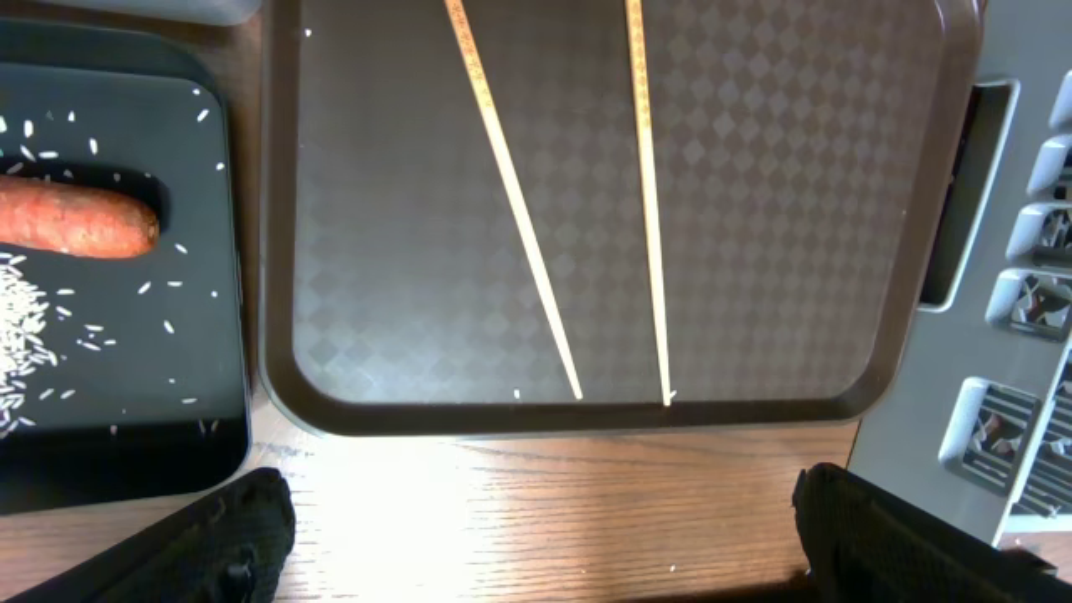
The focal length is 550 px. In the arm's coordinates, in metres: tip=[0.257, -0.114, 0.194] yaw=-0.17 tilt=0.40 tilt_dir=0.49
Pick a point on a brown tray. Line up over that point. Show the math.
Brown tray: pixel (809, 91)
Where the gripper would land: (414, 287)
Offset right in the image ≈ 0.238 m
Offset up in the image ≈ 0.111 m
Image right, in the arm's axes = (cos(yaw), sin(yaw)) = (cos(-0.17), sin(-0.17)) = (0.986, -0.169)
Image up, in the arm's axes = (-sin(yaw), cos(yaw)) = (0.169, 0.986)
Move = offset right × image right + offset up × image up = 0.238 × (0.986, -0.169) + 0.111 × (0.169, 0.986) = (0.253, 0.069) m
Goal = tip + move = (0.257, -0.114) + (0.253, 0.069) = (0.510, -0.045) m
Length of the move = √(0.253² + 0.069²) = 0.262 m
Lined up to begin with (within 0.02 m)? 0.262 ≥ 0.02, so no
